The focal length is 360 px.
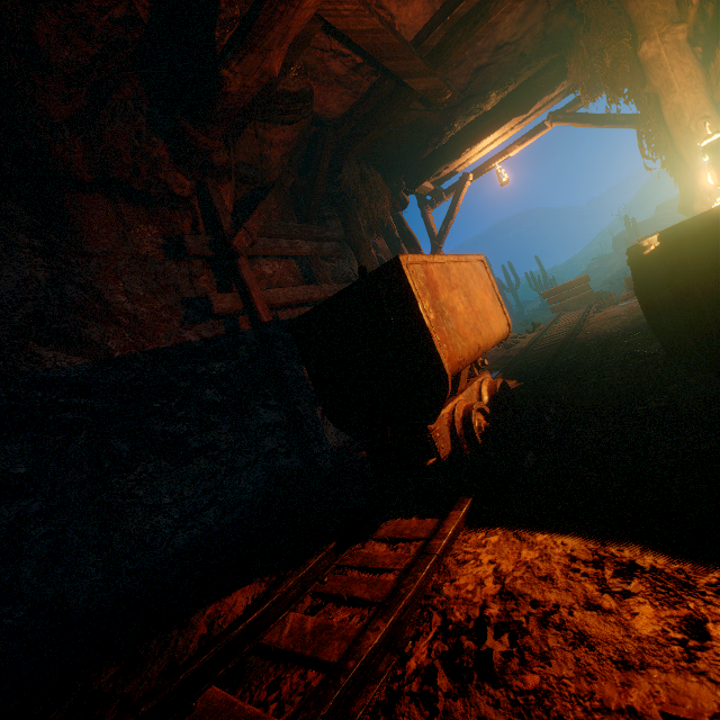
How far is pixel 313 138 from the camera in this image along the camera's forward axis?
5.41 m

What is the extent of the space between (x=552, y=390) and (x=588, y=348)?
1.31 m

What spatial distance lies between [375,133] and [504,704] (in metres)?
6.04

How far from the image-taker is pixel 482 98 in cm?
599

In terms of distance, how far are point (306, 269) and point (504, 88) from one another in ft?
14.6

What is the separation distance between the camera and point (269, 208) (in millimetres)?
4504

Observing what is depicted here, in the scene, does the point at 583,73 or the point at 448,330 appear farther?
the point at 583,73

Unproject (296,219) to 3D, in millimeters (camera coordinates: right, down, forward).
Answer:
(-1032, -2275, 5848)

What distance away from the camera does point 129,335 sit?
3.59 metres

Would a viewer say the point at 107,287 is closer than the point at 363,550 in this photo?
No

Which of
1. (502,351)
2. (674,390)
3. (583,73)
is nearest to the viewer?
(674,390)

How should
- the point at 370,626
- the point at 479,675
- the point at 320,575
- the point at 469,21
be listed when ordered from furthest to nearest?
the point at 469,21
the point at 320,575
the point at 370,626
the point at 479,675

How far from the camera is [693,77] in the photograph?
135 inches

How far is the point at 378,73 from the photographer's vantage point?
4.59m

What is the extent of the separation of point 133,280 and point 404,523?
11.5 ft

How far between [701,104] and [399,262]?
12.7ft

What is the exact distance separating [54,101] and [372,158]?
463 centimetres

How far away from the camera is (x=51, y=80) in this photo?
288 cm

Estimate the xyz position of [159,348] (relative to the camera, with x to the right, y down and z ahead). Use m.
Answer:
(-2.11, -0.12, 3.78)

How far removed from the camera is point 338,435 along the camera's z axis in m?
5.66

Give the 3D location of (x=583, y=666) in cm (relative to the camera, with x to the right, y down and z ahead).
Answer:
(55, 76, 89)

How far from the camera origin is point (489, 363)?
7113 mm

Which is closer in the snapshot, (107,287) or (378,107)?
(107,287)
